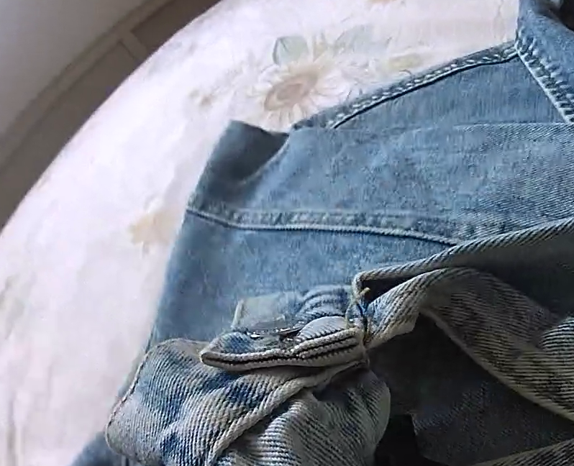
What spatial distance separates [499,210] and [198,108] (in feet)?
1.138

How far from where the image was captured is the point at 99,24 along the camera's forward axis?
1206 mm

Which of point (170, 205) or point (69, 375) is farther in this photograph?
point (170, 205)

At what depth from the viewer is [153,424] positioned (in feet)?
0.302

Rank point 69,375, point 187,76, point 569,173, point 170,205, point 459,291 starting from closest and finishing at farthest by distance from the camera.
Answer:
point 459,291, point 569,173, point 69,375, point 170,205, point 187,76

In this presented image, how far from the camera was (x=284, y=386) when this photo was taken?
90 millimetres

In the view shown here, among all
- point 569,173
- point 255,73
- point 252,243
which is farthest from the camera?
point 255,73

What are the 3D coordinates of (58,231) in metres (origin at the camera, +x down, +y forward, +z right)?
(-0.012, 0.443, -0.251)

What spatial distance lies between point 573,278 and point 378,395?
0.230ft

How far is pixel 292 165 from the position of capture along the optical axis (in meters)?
0.243

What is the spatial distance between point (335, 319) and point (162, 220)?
0.759 feet

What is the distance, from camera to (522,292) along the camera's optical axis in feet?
0.380

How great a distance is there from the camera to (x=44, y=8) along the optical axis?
1058 mm

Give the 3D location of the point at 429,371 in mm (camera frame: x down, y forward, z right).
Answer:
(39, 116, 40)

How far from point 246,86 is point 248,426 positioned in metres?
0.368

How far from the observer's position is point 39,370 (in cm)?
29.1

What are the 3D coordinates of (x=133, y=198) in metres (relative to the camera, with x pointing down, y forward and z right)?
(-0.033, 0.370, -0.133)

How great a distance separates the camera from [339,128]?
24.3 centimetres

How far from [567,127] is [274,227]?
138 mm

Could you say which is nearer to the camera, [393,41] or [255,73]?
[393,41]

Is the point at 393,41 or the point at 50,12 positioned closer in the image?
the point at 393,41

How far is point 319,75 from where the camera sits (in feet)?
1.124

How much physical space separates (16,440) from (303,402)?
0.946ft
